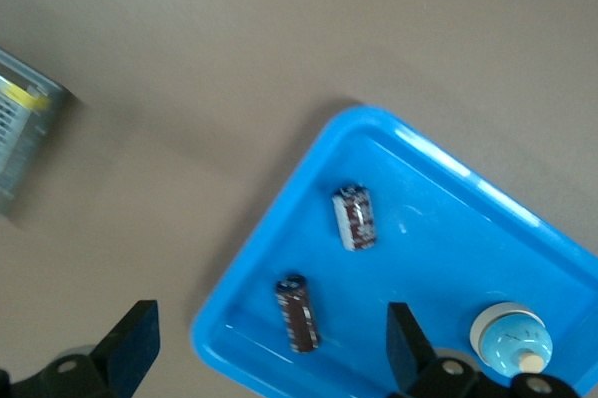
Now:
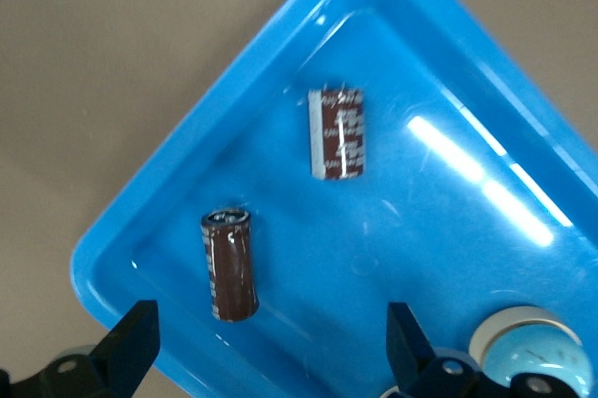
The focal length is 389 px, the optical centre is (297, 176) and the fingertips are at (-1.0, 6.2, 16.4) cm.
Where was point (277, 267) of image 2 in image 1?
[328, 309]
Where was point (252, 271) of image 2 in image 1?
[313, 316]
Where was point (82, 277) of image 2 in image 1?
[201, 342]
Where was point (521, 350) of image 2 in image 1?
[503, 334]
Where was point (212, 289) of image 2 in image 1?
[290, 333]
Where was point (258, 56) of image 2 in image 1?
[297, 182]
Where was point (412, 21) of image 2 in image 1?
[390, 143]
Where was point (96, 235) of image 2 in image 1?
[208, 313]
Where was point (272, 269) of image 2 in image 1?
[325, 311]
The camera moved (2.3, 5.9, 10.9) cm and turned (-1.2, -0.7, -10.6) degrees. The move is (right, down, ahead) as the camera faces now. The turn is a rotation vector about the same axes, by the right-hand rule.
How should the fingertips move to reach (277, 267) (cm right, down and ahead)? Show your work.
Same point in image 1: (328, 309)
Lens distortion: small
With the camera's turn undone = (328, 309) rotated by (1.2, 0.7, 10.6) degrees = (308, 304)
Shift in y = 304 - 267 = 37 px
Pixels from centre = 304 - 176 = 128 px
Depth = (focal length * move down - pixels from centre * move ahead) / shift = (389 * 5.9 - 128 * 10.9) / 37 = (2295.1 - 1395.2) / 37 = 899.9 / 37 = 24.3 cm
Right of the camera = (x - centre x) * depth / focal length = (277 - 297) * 24.3 / 389 = -1.2 cm
Down from the camera = (y - centre y) * depth / focal length = (267 - 176) * 24.3 / 389 = 5.7 cm
Offset = (right, down, depth) - fingertips = (-1.2, 5.7, 24.3) - (-1.0, 6.2, 16.4) = (-0.2, -0.5, 7.9) cm
Would closing now pinch that exact spot? no
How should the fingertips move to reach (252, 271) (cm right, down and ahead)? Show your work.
Same point in image 1: (313, 316)
Lens distortion: small
With the camera's turn undone = (313, 316) rotated by (1.2, 0.7, 10.6) degrees = (293, 308)
Shift in x = 293 - 252 = 41 px
Pixels from centre = 293 - 297 = -4 px
Depth = (focal length * move right - pixels from centre * move ahead) / shift = (389 * 2.3 - (-4) * 10.9) / 41 = (894.7 - (-43.6)) / 41 = 938.3 / 41 = 22.9 cm
Right of the camera = (x - centre x) * depth / focal length = (252 - 297) * 22.9 / 389 = -2.6 cm
Down from the camera = (y - centre y) * depth / focal length = (271 - 176) * 22.9 / 389 = 5.6 cm
Offset = (right, down, depth) - fingertips = (-2.6, 5.6, 22.9) - (-1.0, 6.2, 16.4) = (-1.6, -0.6, 6.5) cm
Would closing now pinch that exact spot? no
